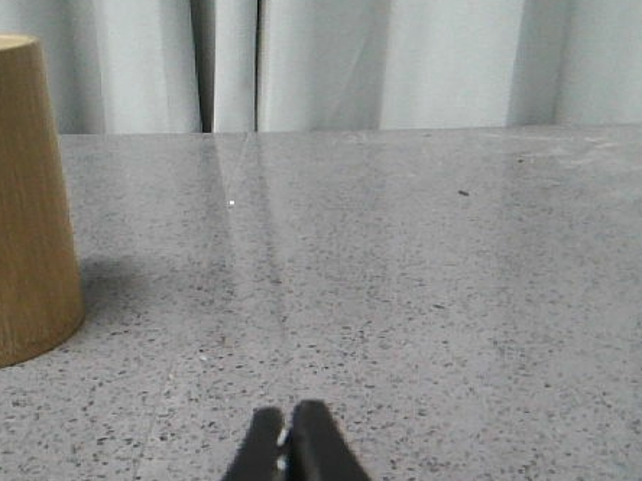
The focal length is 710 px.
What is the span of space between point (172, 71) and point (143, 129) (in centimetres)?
6.5

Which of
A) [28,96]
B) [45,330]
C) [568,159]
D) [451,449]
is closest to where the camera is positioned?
[451,449]

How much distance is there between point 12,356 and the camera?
0.30 metres

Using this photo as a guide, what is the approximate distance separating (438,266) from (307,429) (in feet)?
0.98

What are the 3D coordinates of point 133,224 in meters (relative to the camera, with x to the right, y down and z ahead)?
(-0.121, -0.010, 0.456)

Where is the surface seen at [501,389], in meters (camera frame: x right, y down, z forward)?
(0.071, 0.059, 0.284)

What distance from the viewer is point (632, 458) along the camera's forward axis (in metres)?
0.24

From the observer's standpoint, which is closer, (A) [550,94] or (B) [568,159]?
(B) [568,159]

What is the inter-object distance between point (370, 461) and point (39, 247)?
162mm

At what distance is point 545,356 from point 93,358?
0.19 meters

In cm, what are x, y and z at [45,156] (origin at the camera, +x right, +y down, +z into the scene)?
(-11.5, -3.5, 29.4)

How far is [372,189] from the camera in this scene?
20.28 inches

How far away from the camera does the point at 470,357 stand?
30.5 cm

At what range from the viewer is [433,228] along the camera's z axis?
0.44m

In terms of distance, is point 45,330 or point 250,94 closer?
point 45,330

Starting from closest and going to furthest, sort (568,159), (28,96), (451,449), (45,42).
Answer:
(451,449) → (28,96) → (568,159) → (45,42)

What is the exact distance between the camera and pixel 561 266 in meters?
0.39

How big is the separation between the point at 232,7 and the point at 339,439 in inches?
23.07

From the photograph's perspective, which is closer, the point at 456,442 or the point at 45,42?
the point at 456,442

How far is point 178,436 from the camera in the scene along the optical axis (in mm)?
256

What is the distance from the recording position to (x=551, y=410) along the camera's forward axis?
0.27 m

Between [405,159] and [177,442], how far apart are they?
0.38m

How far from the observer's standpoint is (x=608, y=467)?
24.1 centimetres
